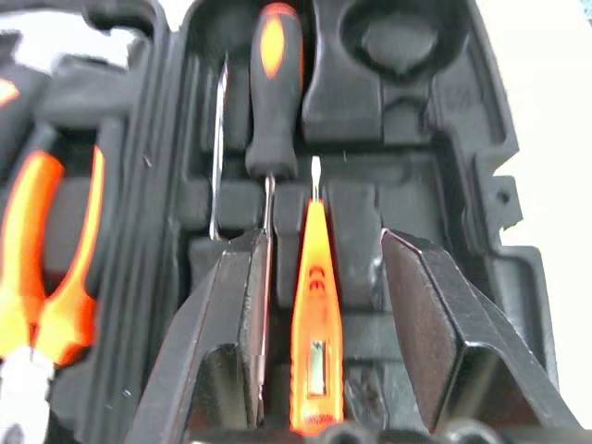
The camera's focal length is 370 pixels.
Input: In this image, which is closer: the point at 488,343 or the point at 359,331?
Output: point at 488,343
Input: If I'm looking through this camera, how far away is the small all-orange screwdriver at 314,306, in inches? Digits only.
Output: 5.0
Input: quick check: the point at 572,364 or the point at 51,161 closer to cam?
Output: point at 572,364
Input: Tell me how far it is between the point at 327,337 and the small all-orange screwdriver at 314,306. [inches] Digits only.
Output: 0.4
